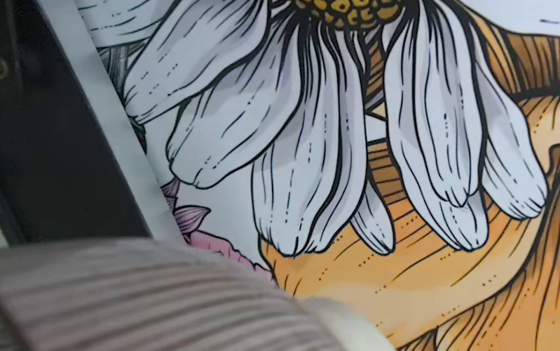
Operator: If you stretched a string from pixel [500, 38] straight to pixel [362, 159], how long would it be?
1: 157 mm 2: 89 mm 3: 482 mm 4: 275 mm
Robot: 2
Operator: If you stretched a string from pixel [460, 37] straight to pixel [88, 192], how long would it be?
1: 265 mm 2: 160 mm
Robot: 2
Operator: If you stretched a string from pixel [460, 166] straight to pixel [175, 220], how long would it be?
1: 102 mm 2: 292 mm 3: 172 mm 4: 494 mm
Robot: 3
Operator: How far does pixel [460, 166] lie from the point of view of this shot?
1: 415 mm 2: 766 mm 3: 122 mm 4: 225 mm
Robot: 4
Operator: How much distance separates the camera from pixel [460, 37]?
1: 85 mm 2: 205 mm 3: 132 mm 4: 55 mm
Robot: 2
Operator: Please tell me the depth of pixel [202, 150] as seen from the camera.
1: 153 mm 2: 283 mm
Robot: 2
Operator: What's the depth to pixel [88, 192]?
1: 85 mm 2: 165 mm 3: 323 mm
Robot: 2
